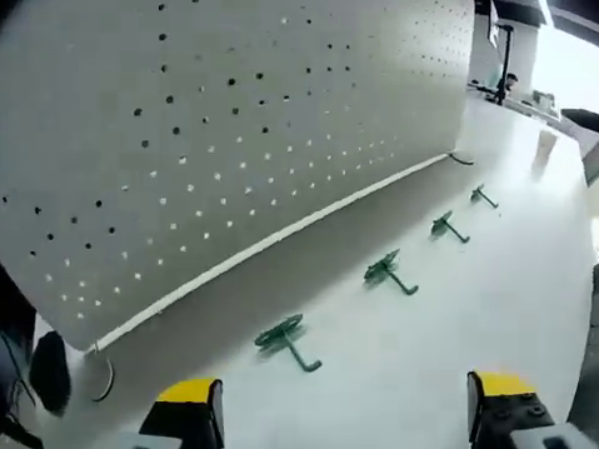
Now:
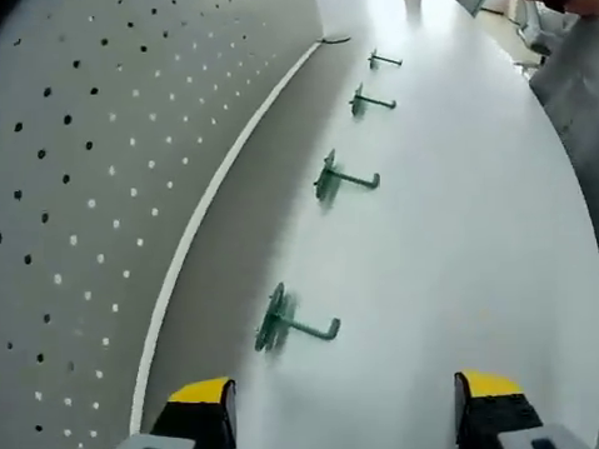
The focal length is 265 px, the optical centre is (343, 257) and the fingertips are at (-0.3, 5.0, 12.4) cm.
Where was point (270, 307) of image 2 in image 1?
[283, 324]
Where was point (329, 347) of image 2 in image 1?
[305, 376]
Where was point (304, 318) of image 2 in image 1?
[300, 346]
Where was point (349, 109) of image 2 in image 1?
[430, 227]
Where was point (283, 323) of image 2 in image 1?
[284, 341]
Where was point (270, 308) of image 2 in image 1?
[282, 325]
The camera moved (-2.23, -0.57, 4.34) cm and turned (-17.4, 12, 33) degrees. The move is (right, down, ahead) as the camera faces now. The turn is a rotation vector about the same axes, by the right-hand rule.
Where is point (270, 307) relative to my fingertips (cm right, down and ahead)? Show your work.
Match in image 1: (283, 324)
Lens distortion: too large to triangulate
Depth by eye: about 15.4 cm
Right of the camera: about -4.4 cm
Down from the camera: about 3.0 cm
Offset = (right, down, depth) - fingertips = (-4.4, 3.0, 15.4) - (-0.3, 5.0, 12.4) = (-4.1, -2.0, 3.0) cm
Between the fingers? no
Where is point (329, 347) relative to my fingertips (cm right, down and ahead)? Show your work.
Match in image 1: (305, 376)
Lens distortion: too large to triangulate
Depth by eye: about 15.4 cm
Right of the camera: about -0.8 cm
Down from the camera: about 5.4 cm
Offset = (right, down, depth) - fingertips = (-0.8, 5.4, 15.4) - (-0.3, 5.0, 12.4) = (-0.5, 0.4, 3.0) cm
Between the fingers? no
